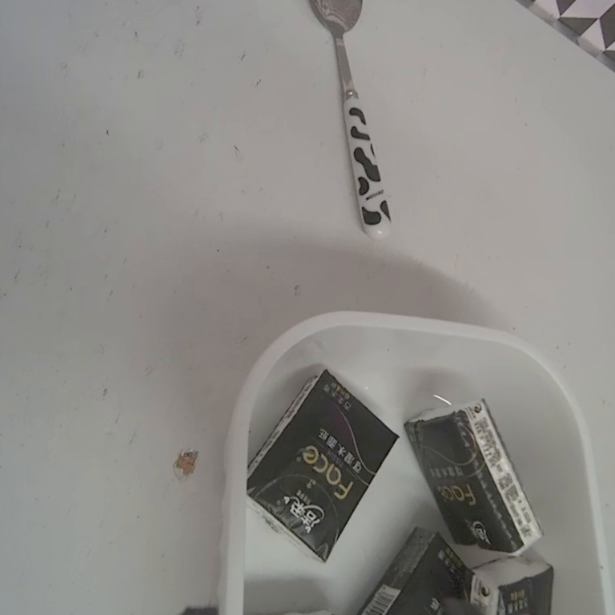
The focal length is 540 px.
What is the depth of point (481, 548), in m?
0.26
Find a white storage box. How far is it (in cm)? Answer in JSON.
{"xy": [405, 361], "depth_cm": 26.6}
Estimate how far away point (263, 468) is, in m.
0.23
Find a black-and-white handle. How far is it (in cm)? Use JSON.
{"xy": [363, 154], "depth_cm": 31.8}
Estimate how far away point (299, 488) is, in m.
0.24
